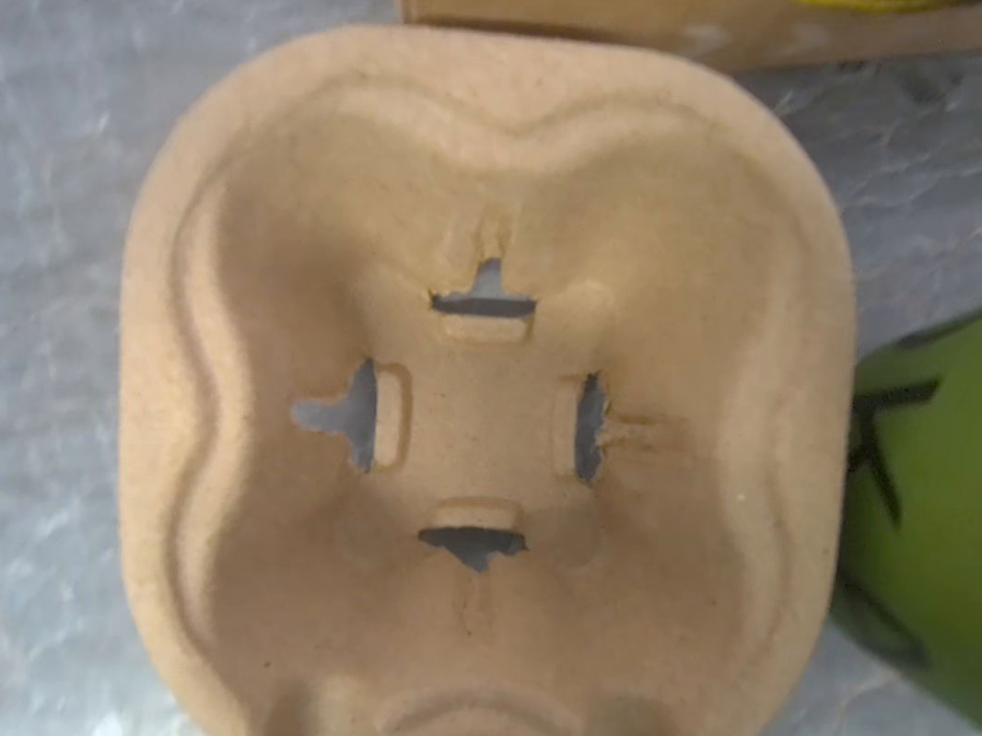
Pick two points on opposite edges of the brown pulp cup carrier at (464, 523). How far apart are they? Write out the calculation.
True size ≈ 10.4 cm
Edges: (121, 523), (836, 523)
Size in the image = 836 − 121 = 715 px
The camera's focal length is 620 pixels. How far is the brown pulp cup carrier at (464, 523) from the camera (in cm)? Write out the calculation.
Depth = focal length × true size / size in the image = 620 × 10.4 / 715 = 9.0 cm
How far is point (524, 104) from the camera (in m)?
0.089
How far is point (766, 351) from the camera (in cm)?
9.4
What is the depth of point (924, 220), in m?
0.138
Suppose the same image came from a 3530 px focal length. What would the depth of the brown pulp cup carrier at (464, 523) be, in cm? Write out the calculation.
Depth = focal length × true size / size in the image = 3530 × 10.4 / 715 = 51.3 cm
